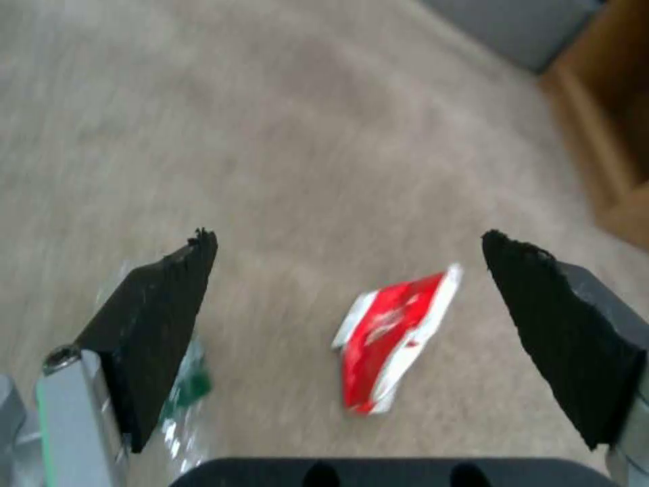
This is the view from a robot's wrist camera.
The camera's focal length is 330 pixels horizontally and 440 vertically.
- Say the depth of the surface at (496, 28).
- ~34.6 in.
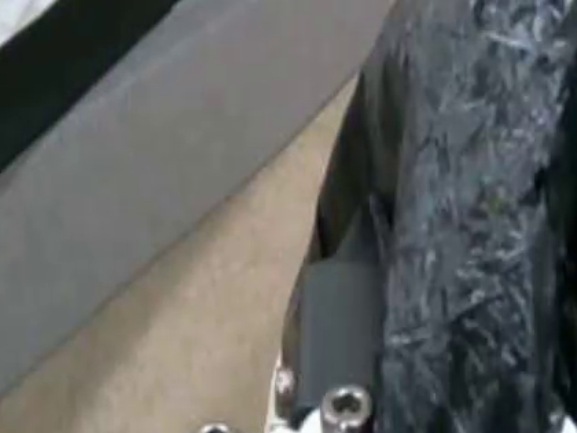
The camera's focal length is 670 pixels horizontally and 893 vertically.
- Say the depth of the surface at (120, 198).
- ~26.7 in.
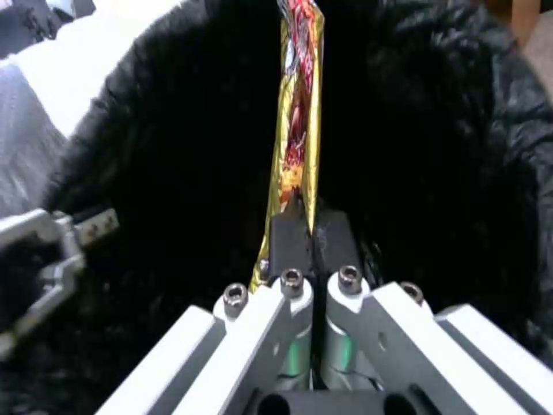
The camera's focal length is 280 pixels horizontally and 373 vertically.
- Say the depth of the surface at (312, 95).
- ~4.9 in.
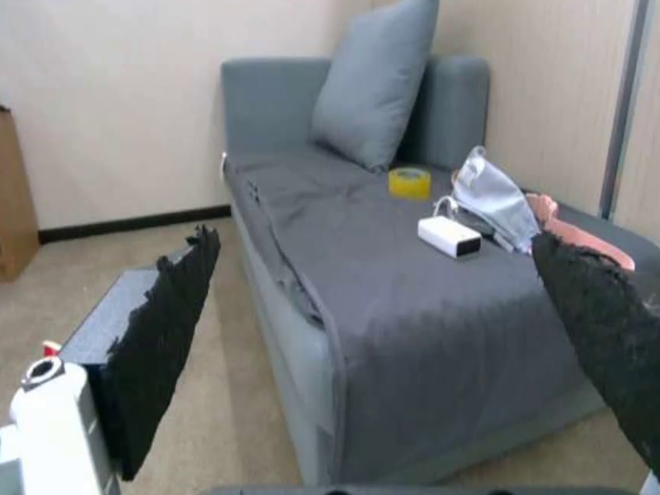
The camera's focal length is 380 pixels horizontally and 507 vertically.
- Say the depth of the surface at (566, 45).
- ~37.2 in.
